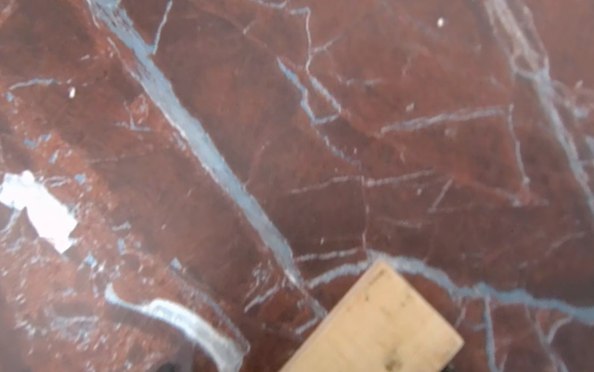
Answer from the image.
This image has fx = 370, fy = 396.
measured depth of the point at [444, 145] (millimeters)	104
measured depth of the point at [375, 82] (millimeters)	108
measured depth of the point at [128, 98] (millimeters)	119
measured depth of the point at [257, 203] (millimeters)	110
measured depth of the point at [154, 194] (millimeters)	115
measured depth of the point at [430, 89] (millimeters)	105
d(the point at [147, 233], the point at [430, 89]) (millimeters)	94
